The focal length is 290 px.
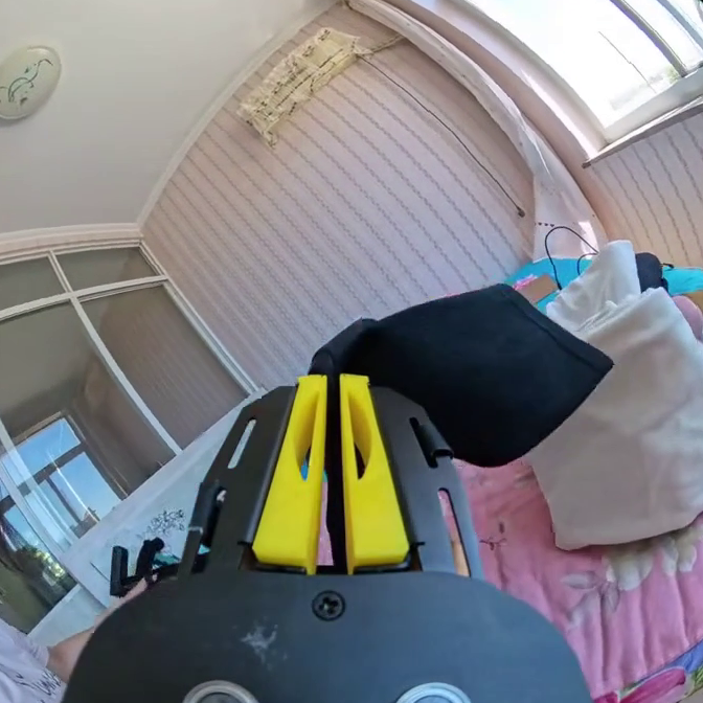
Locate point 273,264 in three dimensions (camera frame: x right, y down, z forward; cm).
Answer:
(-62.1, -71.3, 227.5)

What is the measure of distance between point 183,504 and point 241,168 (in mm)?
2554

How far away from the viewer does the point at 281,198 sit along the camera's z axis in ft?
6.95

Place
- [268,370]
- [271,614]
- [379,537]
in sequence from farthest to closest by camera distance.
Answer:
1. [268,370]
2. [379,537]
3. [271,614]

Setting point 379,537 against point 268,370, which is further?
point 268,370

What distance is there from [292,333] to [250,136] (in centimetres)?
173.6

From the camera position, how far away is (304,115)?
6.199 ft

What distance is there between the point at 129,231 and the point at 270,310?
6.070 ft

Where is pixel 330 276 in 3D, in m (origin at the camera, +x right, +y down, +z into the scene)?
(-0.159, -0.572, 2.207)

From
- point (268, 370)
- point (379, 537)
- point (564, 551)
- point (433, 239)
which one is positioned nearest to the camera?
point (379, 537)

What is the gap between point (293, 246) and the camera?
2.20m

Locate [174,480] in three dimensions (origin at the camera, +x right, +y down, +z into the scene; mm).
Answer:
(-1107, 795, 1510)

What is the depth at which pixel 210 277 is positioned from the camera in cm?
243.4

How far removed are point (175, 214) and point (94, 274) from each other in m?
0.95

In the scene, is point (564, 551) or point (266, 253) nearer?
point (564, 551)

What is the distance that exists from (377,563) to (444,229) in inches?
86.78

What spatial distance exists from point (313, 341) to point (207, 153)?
78.20 inches

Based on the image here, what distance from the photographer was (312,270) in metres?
2.22

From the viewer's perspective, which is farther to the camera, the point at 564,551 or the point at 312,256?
the point at 312,256

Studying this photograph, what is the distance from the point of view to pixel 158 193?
91.36 inches

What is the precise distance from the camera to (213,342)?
100.86 inches

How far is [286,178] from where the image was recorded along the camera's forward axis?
6.785 ft

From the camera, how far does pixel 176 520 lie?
1.32 metres
